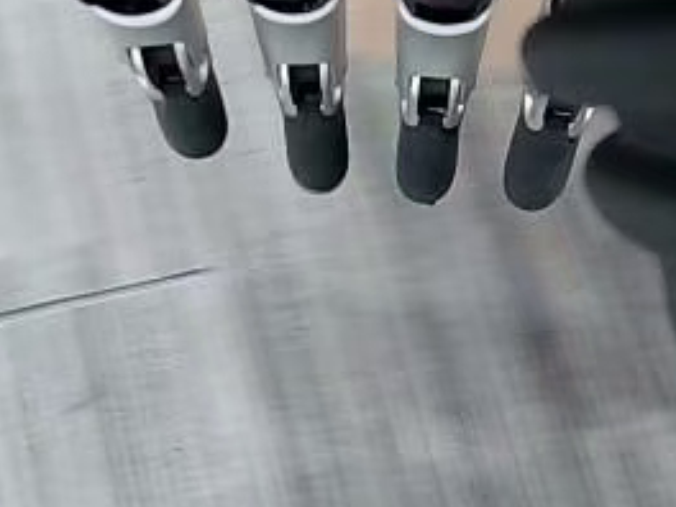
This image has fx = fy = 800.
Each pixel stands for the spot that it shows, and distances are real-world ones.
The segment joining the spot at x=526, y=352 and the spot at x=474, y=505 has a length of 12.3 cm.
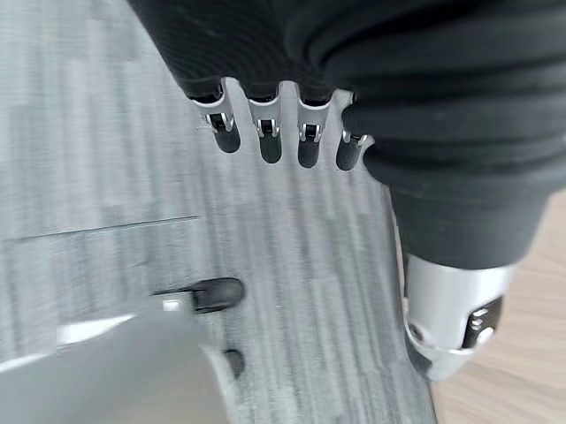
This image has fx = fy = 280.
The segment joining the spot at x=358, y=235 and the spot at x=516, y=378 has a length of 40.1 cm.
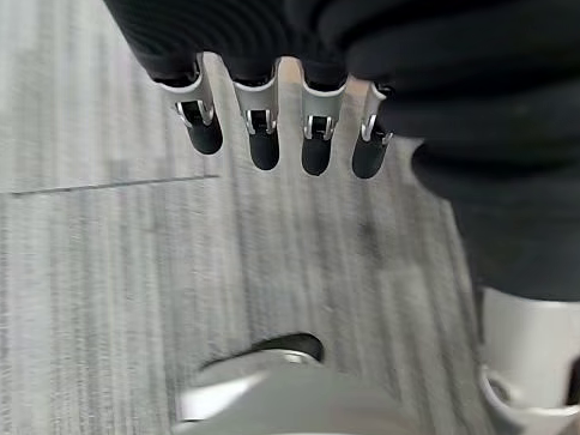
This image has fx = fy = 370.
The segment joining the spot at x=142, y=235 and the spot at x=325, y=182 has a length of 29.8 cm.
